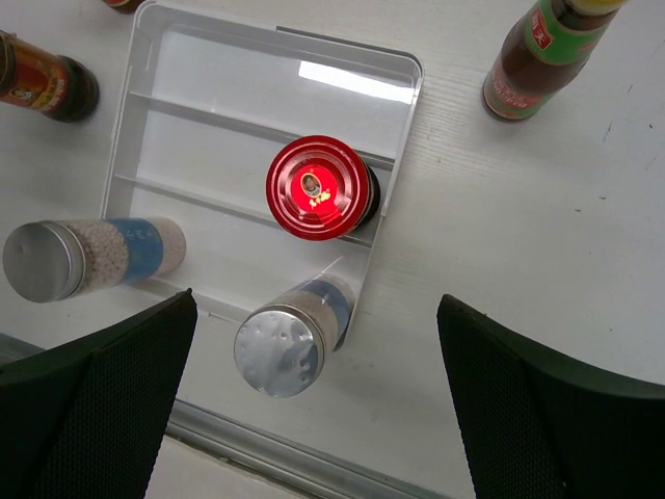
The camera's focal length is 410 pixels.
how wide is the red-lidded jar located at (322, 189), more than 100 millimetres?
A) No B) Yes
A
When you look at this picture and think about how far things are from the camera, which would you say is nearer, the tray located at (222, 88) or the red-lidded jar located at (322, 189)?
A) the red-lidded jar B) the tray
A
